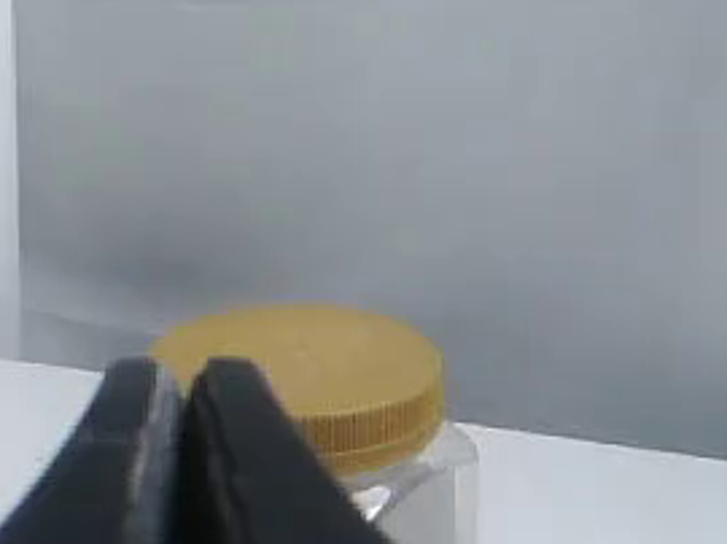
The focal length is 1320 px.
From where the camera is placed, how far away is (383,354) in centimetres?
43.7

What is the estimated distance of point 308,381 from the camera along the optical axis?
41.4 centimetres

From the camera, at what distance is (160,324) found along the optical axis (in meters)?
0.94

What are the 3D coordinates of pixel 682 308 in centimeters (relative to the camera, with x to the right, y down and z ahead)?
(18.8, 2.0, 84.3)

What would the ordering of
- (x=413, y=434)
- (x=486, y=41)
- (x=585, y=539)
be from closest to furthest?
(x=413, y=434)
(x=585, y=539)
(x=486, y=41)

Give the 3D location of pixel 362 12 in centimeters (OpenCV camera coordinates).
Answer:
(0.0, -16.4, 83.8)

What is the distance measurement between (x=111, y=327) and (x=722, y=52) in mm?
444

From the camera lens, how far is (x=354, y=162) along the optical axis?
0.87 metres

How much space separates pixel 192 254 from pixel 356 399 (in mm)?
526

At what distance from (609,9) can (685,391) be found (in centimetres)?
23.7

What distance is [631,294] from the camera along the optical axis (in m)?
0.85

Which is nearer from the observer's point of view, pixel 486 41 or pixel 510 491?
pixel 510 491

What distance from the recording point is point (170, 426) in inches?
4.05

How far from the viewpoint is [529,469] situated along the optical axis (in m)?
0.71

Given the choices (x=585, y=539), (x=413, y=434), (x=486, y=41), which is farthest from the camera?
(x=486, y=41)

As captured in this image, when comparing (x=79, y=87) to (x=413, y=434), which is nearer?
(x=413, y=434)

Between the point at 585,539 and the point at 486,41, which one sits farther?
the point at 486,41

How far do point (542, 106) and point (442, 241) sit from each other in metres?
0.11

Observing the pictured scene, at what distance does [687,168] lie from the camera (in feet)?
2.68

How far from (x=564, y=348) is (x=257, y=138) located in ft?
0.77

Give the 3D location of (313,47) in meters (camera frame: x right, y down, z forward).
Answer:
(-0.031, -0.145, 0.853)

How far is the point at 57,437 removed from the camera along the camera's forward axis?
724mm

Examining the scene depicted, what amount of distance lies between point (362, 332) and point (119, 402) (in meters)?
0.35
